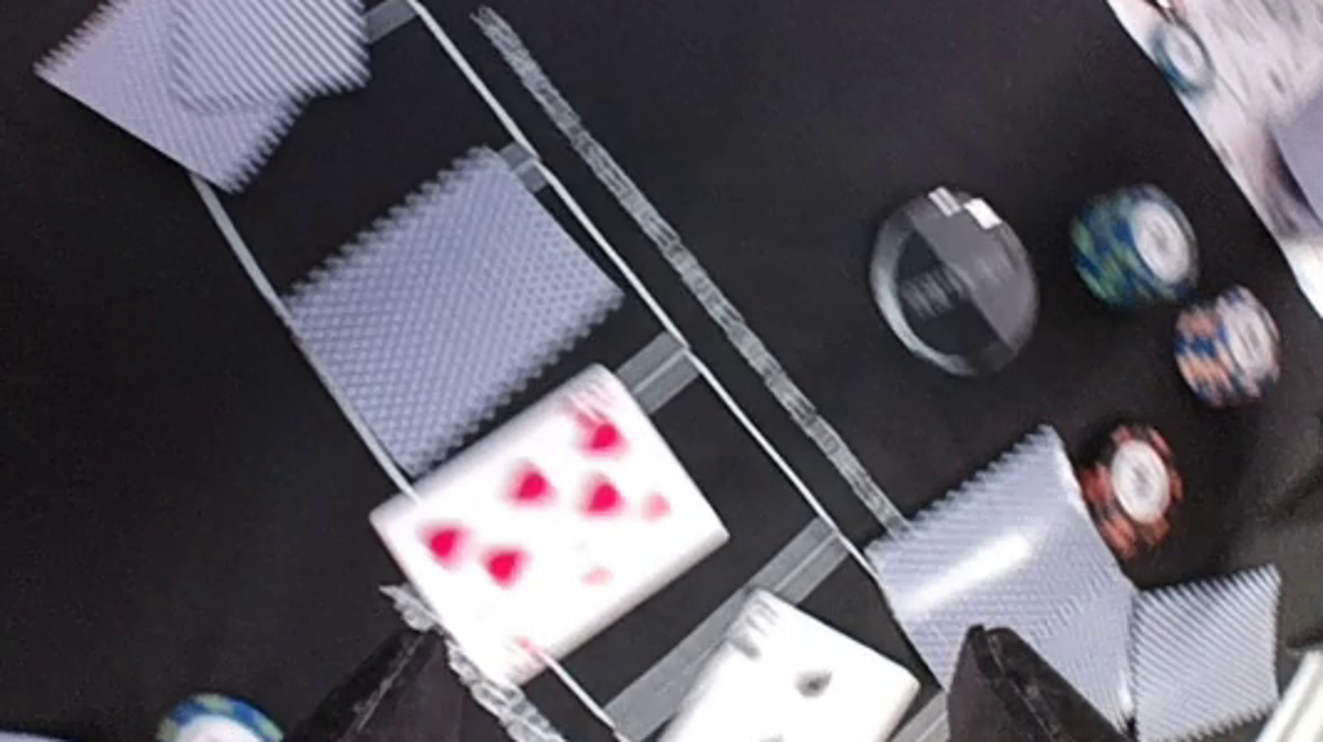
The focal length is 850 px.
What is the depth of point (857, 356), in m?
0.28
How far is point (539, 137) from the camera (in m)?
0.27
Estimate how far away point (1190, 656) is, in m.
0.27
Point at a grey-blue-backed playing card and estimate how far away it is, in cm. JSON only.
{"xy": [465, 294], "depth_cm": 24.9}
